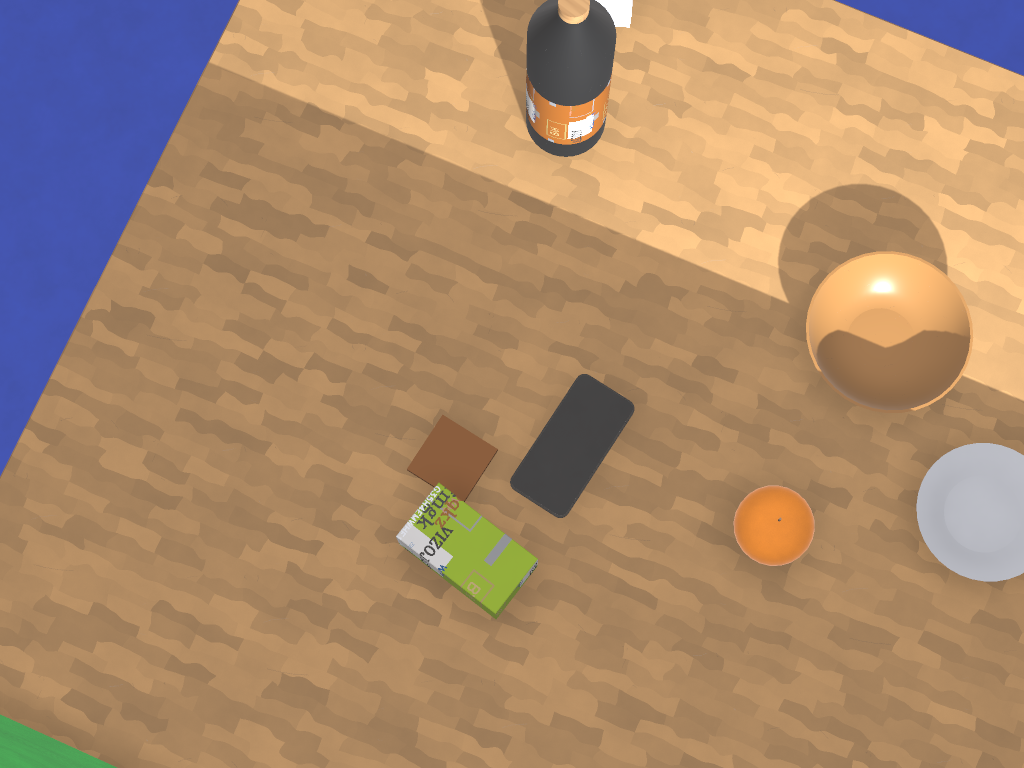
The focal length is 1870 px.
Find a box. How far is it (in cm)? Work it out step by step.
Pixel: (467, 550)
Opposite edges: (416, 510), (518, 590)
Size in pixels = √((518 - 416)² + (590 - 510)²) = 130 px
Actual size ≈ 13.2 cm
Distance from the camera = focal length · actual size / size in pixels = 1870 · 13.2 / 130 = 189.9 cm
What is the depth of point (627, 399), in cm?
199.2
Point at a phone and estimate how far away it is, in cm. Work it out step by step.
Pixel: (572, 445)
Opposite edges: (535, 502), (609, 388)
Size in pixels = √((609 - 535)² + (502 - 388)²) = 136 px
Actual size ≈ 14.5 cm
Distance from the camera = focal length · actual size / size in pixels = 1870 · 14.5 / 136 = 199.4 cm
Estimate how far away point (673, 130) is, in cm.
206.4
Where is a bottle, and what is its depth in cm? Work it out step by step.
Pixel: (568, 75)
Opposite edges: (526, 77), (610, 79)
Size in pixels = √((610 - 526)² + (79 - 77)²) = 84 px
Actual size ≈ 8.5 cm
Distance from the camera = focal length · actual size / size in pixels = 1870 · 8.5 / 84 = 189.2 cm
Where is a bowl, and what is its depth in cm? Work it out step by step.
Pixel: (889, 332)
Opposite edges: (806, 332), (972, 332)
Size in pixels = 972 - 806 = 166 px
Actual size ≈ 17.3 cm
Distance from the camera = focal length · actual size / size in pixels = 1870 · 17.3 / 166 = 194.9 cm
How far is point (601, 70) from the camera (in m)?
1.84
